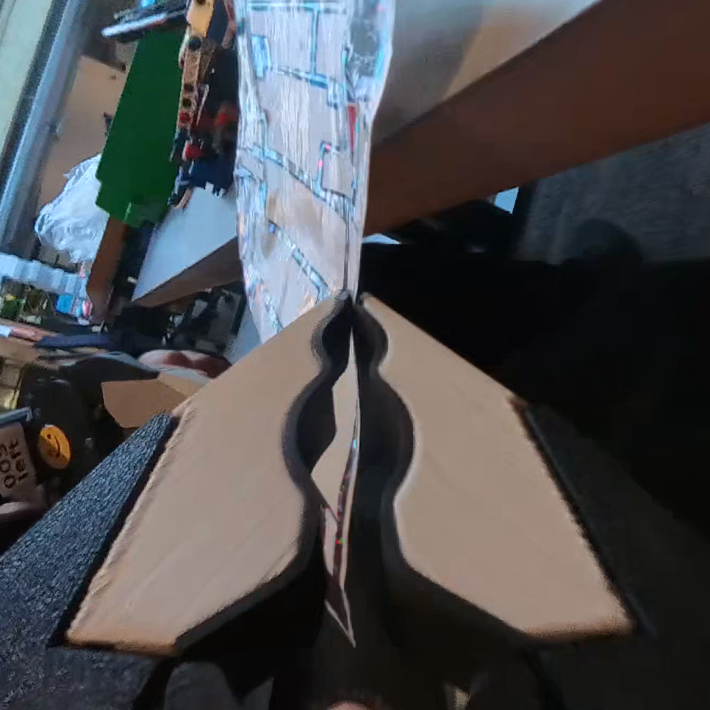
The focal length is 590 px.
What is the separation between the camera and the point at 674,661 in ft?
0.20

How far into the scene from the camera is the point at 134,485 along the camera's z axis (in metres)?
0.08

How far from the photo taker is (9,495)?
312 millimetres

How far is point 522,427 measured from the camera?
94 millimetres

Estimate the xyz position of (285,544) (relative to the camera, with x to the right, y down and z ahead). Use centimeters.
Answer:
(-0.8, 2.4, 7.3)

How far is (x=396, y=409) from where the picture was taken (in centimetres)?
10.0

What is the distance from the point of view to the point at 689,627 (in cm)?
6.5

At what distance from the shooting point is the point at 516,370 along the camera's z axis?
258mm

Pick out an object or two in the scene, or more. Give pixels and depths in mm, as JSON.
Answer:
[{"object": "sheet", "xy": [306, 112], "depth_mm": 160}, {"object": "green plate", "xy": [145, 127], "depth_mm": 823}]

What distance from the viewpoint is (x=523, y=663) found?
0.202 feet
